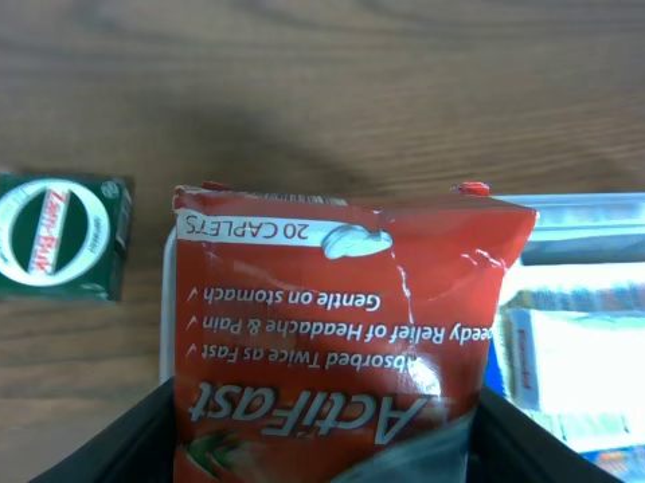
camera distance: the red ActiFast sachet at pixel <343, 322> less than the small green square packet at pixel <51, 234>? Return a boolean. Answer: true
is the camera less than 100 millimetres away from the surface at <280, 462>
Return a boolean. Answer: true
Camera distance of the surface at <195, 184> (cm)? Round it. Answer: Approximately 26 centimetres.
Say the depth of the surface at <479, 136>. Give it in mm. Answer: Its depth is about 317 millimetres.
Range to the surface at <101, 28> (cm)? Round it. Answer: I'd estimate 29 centimetres.
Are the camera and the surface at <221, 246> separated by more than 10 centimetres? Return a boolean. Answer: false
